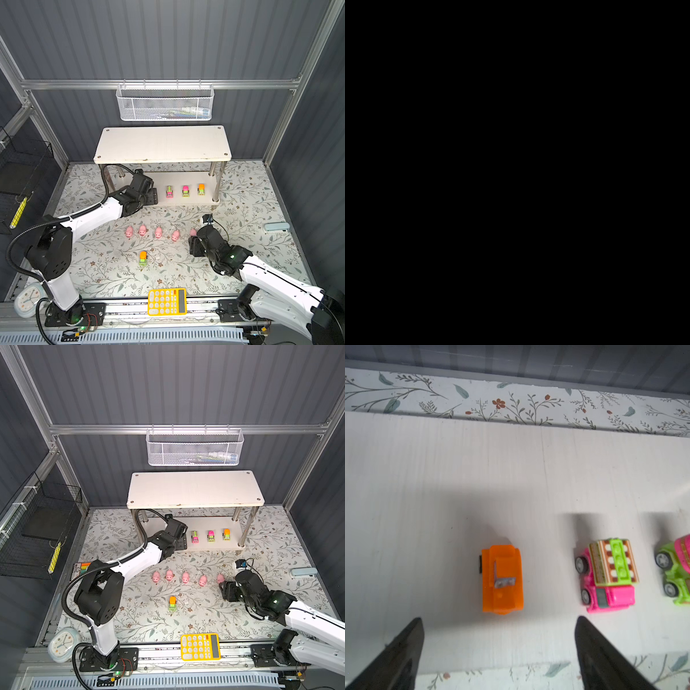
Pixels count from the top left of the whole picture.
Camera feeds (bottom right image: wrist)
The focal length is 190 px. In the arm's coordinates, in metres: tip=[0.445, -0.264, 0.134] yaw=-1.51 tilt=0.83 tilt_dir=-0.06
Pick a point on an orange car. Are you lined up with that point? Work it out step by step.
Orange car: pixel (501, 579)
Going straight down, the gripper lands at: (488, 618)
Offset right in the picture ≈ 0.004 m
Offset up in the picture ≈ 0.024 m
Picture right, in the arm's axes = (cos(yaw), sin(yaw)) = (cos(-1.51), sin(-1.51)) = (0.061, -0.998)
Picture up, in the arm's axes = (-sin(yaw), cos(yaw)) = (0.998, 0.061)
Move = offset right × picture right + offset up × picture up = 0.004 × (0.061, -0.998) + 0.024 × (0.998, 0.061) = (0.024, -0.003) m
New position = tip + move = (0.445, -0.264) + (0.024, -0.003) = (0.469, -0.267) m
Length of the move = √(0.024² + (-0.003)²) = 0.024 m
Lined up (within 0.02 m)? 0.024 ≥ 0.02, so no
